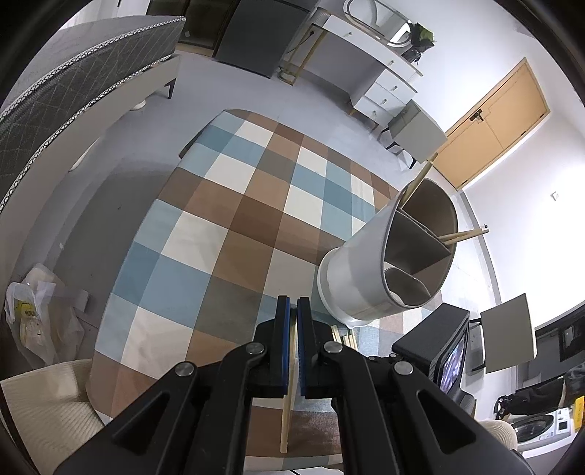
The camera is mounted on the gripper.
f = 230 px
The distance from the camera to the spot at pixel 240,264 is 259 millimeters.
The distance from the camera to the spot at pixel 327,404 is 224 millimeters.
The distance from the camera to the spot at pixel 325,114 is 1414 millimeters.
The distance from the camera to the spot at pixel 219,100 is 951 millimeters.
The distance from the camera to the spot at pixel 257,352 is 72 millimeters.
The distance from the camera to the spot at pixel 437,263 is 229 millimeters.
